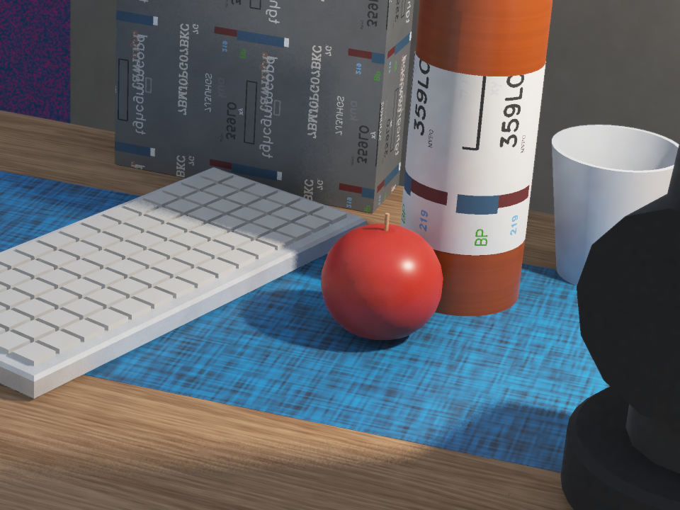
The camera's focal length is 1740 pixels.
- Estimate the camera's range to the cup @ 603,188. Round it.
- About 105 cm.
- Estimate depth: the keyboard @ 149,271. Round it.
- The camera is 103 cm from the keyboard @ 149,271.
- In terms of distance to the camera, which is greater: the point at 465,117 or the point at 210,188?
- It's the point at 210,188.
